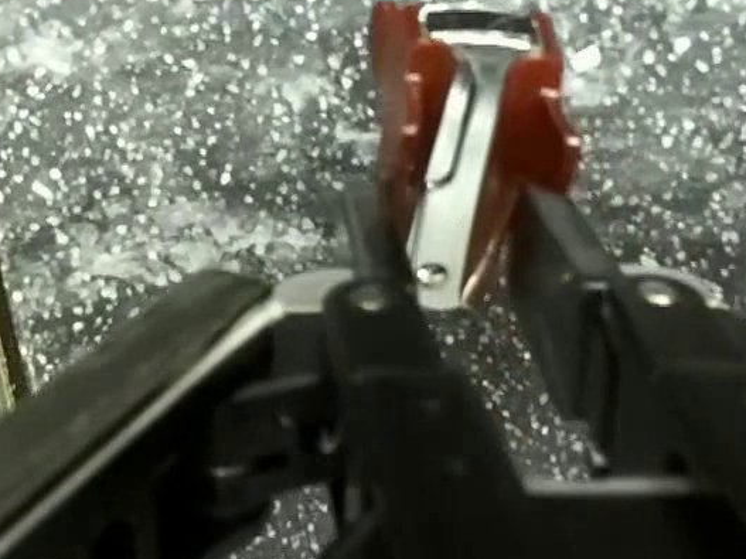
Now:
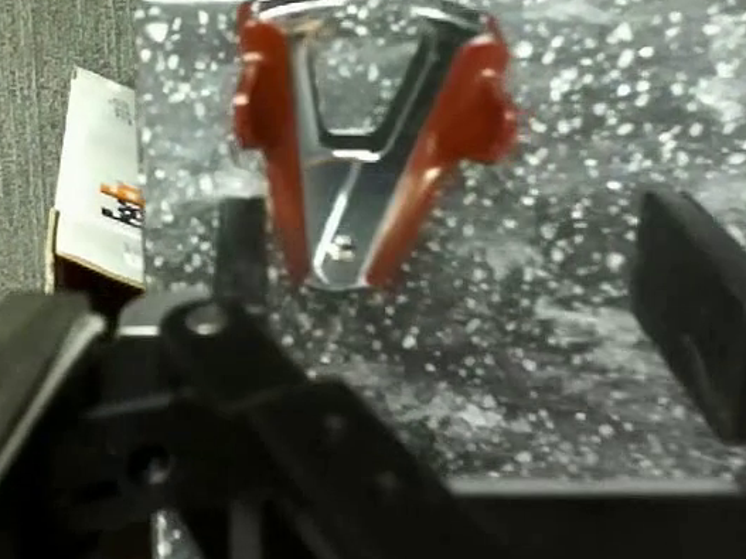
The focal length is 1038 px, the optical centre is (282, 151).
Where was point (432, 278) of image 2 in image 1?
[236, 117]
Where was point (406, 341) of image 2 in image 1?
[223, 178]
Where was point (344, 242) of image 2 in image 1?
moved
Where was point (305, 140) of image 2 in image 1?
moved
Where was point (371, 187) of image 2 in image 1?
moved
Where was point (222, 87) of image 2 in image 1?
out of view
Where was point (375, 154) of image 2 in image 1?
moved
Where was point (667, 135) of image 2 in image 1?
out of view
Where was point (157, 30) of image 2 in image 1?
out of view
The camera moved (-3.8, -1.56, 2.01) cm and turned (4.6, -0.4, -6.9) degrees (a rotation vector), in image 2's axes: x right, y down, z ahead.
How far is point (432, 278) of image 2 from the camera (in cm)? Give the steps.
Match in image 1: (236, 117)
Lens distortion: small
Corrected for the turn = (236, 117) rotated by (-4.6, 0.4, 6.9) degrees = (243, 195)
Disparity in x = 243 - 432 = -189 px
Pixels from centre = 243 - 282 = -39 px
Depth = (focal length * move right - pixels from centre * move ahead) / disparity = (1038 * (-3.8) - (-39) * 2.01) / (-189) = (-3944.4 - (-78.39)) / (-189) = -3866.01 / (-189) = 20.5 cm
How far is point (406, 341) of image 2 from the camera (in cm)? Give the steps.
Match in image 1: (223, 178)
Lens distortion: small
Corrected for the turn = (223, 178) rotated by (-4.6, 0.4, 6.9) degrees = (222, 255)
Disparity in x = 222 - 406 = -184 px
Pixels from centre = 222 - 282 = -60 px
Depth = (focal length * move right - pixels from centre * move ahead) / disparity = (1038 * (-3.8) - (-60) * 2.01) / (-184) = (-3944.4 - (-120.6)) / (-184) = -3823.8 / (-184) = 20.8 cm
